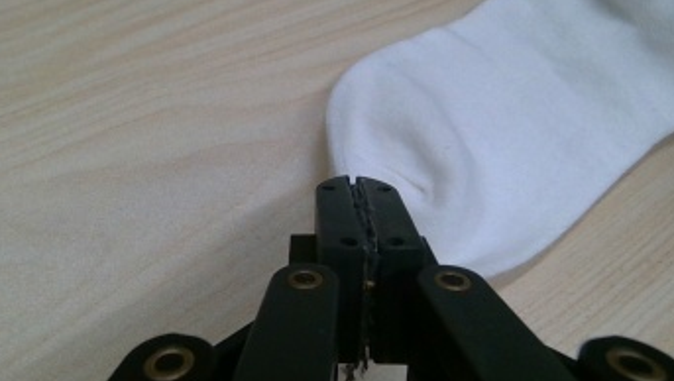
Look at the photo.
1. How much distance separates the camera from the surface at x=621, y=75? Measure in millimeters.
167
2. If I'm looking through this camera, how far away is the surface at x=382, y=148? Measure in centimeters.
12.3
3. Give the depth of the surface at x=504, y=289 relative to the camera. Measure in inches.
4.7
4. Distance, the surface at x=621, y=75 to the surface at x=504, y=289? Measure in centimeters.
10.6
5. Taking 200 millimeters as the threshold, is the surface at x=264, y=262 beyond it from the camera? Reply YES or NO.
NO.
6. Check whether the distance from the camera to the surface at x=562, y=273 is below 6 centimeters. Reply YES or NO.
NO.
